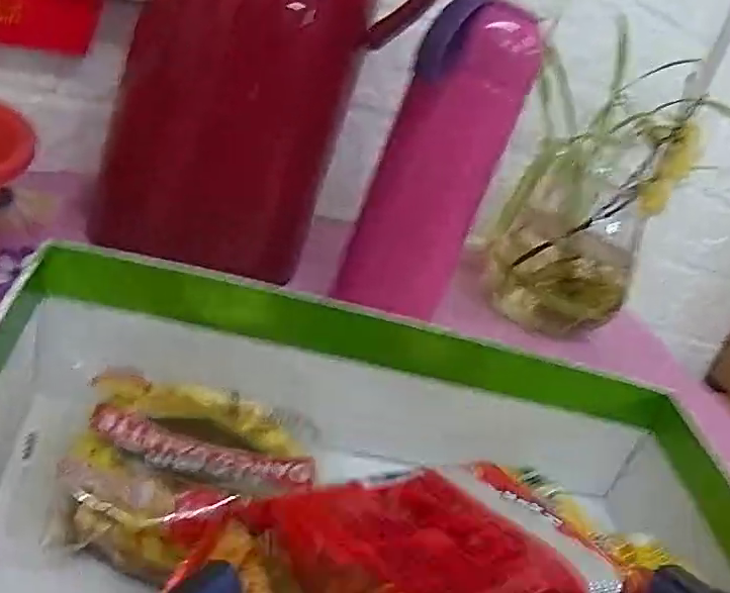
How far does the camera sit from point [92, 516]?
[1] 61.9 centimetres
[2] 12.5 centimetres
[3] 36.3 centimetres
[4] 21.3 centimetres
4

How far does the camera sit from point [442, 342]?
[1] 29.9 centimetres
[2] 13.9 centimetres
1

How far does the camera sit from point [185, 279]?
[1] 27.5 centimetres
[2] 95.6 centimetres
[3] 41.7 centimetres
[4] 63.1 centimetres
1

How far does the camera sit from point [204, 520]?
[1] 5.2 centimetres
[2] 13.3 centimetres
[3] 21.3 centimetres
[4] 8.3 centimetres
3

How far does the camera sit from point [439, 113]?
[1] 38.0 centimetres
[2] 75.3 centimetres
1

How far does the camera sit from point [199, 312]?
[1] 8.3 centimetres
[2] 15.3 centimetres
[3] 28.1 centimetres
3

